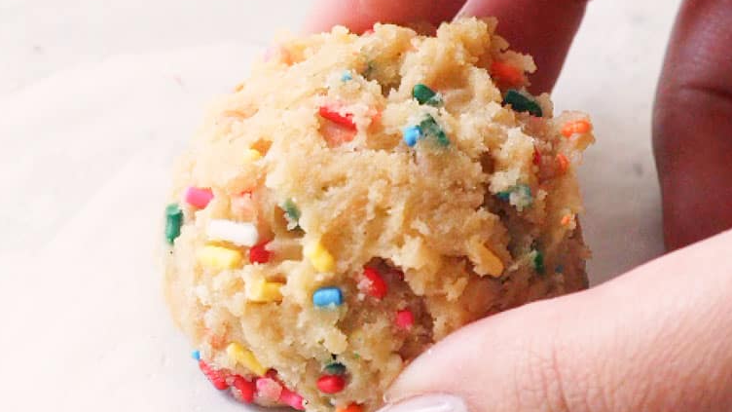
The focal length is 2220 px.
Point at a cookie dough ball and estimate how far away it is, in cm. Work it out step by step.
Position in the image: (367, 211)
Edge pixels: (191, 337), (548, 97)
Apparent span = sqrt((548 - 191)^2 + (337 - 97)^2) = 430 px
Physical span ≈ 4.3 cm
Distance = focal length * physical span / apparent span = 2220 * 4.3 / 430 = 22.2 cm
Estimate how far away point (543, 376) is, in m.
0.199
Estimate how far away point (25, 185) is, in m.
0.264
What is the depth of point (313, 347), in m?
0.224
